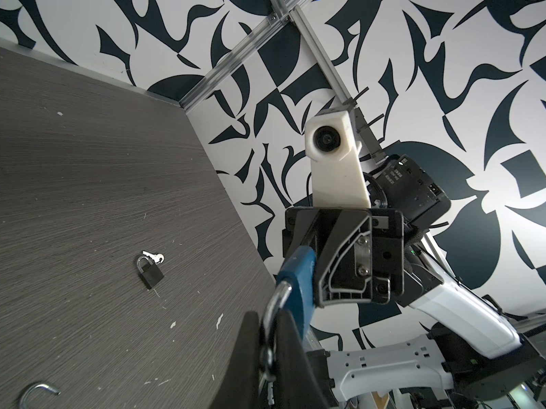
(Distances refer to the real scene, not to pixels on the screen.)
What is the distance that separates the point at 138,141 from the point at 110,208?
7.46 inches

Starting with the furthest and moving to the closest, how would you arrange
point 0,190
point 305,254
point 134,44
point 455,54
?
point 455,54 > point 134,44 > point 0,190 > point 305,254

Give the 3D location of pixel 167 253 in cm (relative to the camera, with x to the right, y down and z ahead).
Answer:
(-20.5, 8.8, 43.9)

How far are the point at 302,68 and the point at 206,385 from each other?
0.756 m

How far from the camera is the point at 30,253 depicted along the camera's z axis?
0.268 m

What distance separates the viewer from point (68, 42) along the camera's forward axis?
429 mm

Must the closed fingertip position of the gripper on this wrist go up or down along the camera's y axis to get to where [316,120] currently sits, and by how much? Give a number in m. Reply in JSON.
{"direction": "up", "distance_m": 0.107}

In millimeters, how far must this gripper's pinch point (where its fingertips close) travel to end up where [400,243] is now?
133

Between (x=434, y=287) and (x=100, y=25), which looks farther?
(x=100, y=25)

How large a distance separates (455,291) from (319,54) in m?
0.617

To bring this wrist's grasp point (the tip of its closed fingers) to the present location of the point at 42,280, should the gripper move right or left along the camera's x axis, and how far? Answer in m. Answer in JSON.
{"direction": "left", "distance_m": 0.273}

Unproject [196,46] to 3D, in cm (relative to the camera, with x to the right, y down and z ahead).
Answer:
(-21.3, -41.3, 61.6)

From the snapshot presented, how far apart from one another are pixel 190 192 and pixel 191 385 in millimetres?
375

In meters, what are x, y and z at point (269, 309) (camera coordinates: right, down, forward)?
(-0.002, 0.038, 0.091)

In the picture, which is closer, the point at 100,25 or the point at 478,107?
the point at 100,25

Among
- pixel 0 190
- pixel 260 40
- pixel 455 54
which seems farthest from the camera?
pixel 260 40

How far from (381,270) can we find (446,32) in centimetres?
68.5

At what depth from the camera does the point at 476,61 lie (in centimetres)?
56.2

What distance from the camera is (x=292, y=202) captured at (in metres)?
0.755

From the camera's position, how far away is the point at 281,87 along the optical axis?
0.708 m

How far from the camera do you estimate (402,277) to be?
181mm

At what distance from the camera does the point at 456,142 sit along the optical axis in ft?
1.970

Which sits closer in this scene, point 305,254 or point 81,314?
point 305,254

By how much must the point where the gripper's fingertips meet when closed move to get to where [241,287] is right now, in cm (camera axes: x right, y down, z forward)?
(-7.7, 15.0, 49.3)

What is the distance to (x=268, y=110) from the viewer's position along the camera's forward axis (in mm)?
731

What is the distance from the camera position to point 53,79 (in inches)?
15.42

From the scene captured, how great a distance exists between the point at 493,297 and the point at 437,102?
50.3 centimetres
